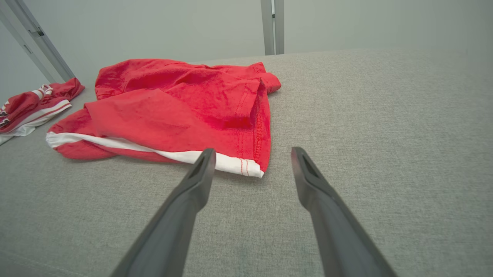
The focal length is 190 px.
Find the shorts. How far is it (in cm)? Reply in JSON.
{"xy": [177, 107], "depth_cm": 23.2}
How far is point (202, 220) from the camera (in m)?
0.18
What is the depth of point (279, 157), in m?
0.21
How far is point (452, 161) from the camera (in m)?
0.18
